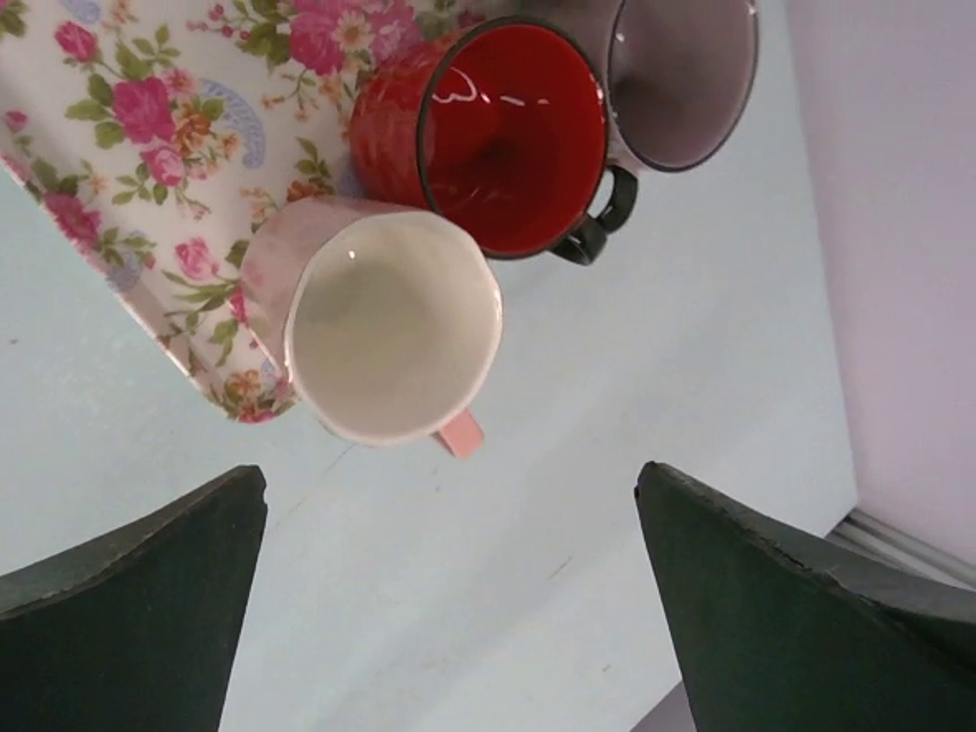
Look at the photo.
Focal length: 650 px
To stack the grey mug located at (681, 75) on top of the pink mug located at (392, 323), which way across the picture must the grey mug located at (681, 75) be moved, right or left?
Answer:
left
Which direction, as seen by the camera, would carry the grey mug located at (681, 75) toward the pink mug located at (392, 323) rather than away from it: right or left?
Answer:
left
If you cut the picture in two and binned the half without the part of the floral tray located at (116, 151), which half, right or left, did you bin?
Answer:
right
